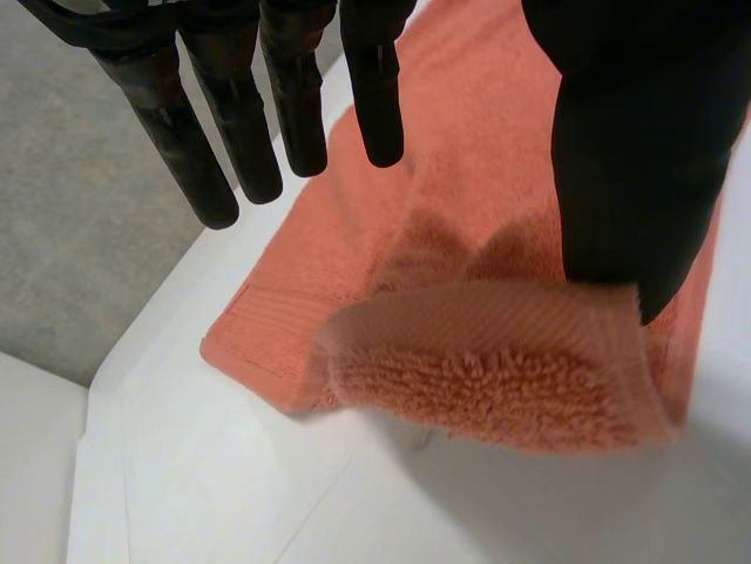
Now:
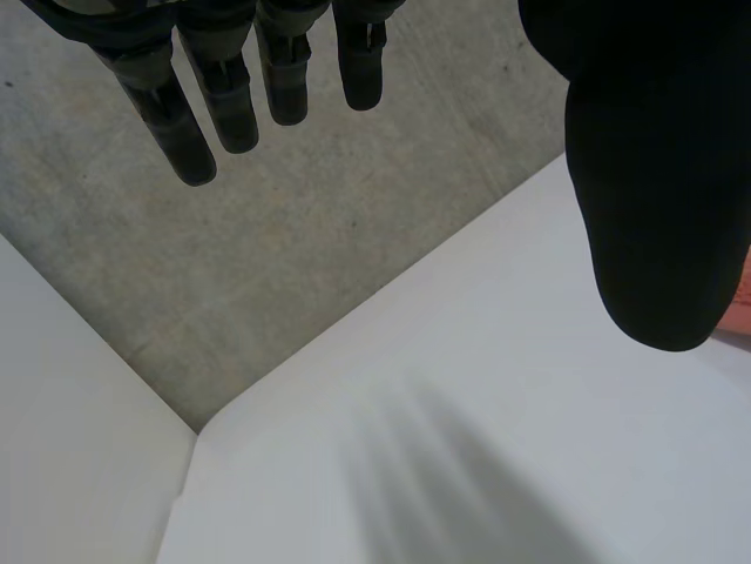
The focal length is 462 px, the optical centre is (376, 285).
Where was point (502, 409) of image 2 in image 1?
[329, 245]
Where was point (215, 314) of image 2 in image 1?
[61, 266]
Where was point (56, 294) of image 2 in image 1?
out of view
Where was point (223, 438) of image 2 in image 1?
[112, 378]
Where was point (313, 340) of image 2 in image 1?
[177, 264]
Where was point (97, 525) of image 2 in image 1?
out of view
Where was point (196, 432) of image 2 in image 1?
[86, 386]
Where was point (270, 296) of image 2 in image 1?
[116, 233]
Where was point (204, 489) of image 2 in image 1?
[104, 422]
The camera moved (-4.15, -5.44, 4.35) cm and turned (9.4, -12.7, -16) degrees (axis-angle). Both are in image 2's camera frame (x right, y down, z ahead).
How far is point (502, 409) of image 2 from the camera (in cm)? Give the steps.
Match in image 1: (329, 245)
Lens distortion: small
Corrected for the turn = (329, 245) rotated by (-9.4, 12.7, 16) degrees = (433, 323)
Parallax in y = 323 - 409 = -86 px
Pixels from centre = 323 - 285 = 38 px
Depth = (focal length × move down - pixels from centre × move ahead) / parallax = (462 × (-5.44) - 38 × 4.35) / (-86) = (-2513.28 - 165.3) / (-86) = -2678.58 / (-86) = 31.1 cm
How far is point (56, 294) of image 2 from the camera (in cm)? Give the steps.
Match in image 1: out of view, so can't triangulate
Depth ≈ 56.1 cm
